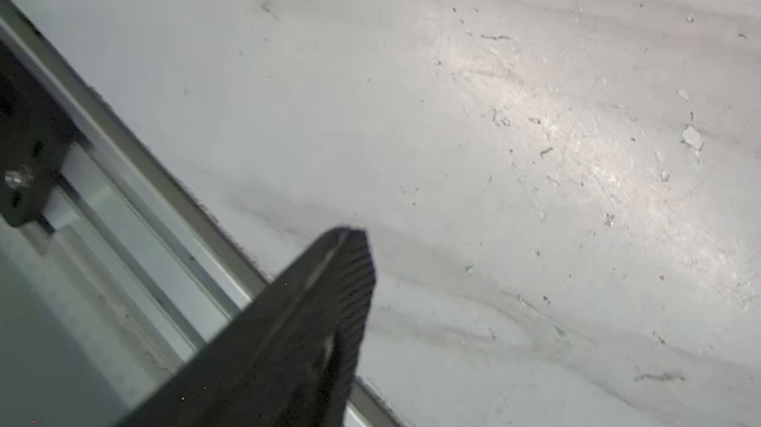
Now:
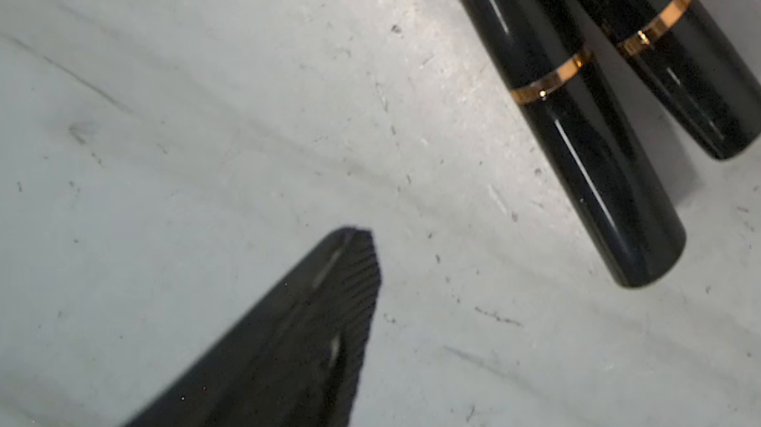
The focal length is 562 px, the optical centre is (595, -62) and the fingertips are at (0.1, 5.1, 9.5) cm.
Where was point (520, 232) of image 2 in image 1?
out of view
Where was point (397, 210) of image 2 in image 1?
out of view
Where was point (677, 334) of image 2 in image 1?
[596, 8]
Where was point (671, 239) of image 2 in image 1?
out of view
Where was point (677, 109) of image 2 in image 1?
out of view
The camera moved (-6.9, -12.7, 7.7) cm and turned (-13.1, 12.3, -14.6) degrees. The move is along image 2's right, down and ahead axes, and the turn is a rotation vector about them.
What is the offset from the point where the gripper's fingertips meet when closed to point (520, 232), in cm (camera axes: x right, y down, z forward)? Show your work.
Match in image 1: out of view, so can't triangulate
Depth by eye ~ 14.6 cm
Right of the camera ~ -1.9 cm
Down from the camera ~ 7.1 cm
Offset = (right, down, depth) - fingertips = (-1.9, 7.1, 14.6) - (0.1, 5.1, 9.5) = (-2.0, 2.0, 5.1) cm
Between the fingers? no
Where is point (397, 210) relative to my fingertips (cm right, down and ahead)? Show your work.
Match in image 1: out of view, so can't triangulate
Depth by eye ~ 14.9 cm
Right of the camera ~ -5.2 cm
Down from the camera ~ 6.7 cm
Offset = (right, down, depth) - fingertips = (-5.2, 6.7, 14.9) - (0.1, 5.1, 9.5) = (-5.3, 1.6, 5.4) cm
Between the fingers? no
